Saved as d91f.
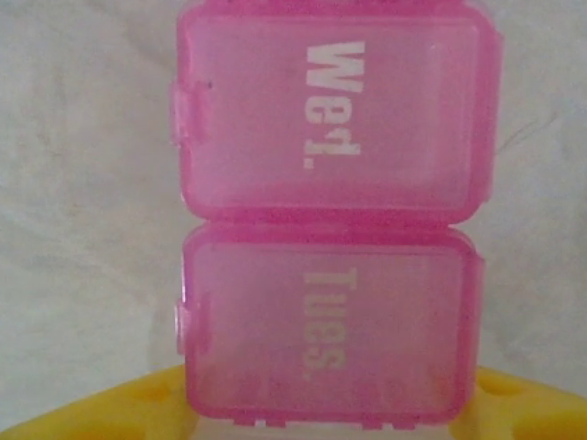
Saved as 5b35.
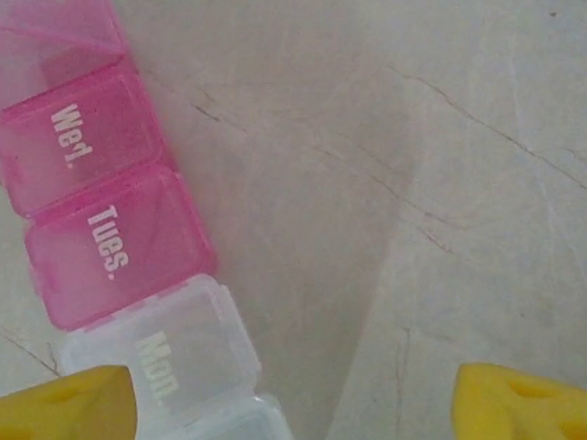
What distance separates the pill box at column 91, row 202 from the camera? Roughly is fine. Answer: About 129 mm.
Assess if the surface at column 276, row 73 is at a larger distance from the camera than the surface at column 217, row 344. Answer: Yes.
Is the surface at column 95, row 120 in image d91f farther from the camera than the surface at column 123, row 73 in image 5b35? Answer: No.
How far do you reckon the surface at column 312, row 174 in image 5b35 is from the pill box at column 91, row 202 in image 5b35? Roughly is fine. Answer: About 58 mm.
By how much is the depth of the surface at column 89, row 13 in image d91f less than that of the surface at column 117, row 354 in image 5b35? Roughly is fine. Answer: 21 mm.
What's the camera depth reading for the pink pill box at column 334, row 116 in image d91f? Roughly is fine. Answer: About 69 mm.
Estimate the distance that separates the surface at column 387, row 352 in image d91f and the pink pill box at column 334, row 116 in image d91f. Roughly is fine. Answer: About 31 mm.
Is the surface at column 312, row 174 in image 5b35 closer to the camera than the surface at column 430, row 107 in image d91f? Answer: No.
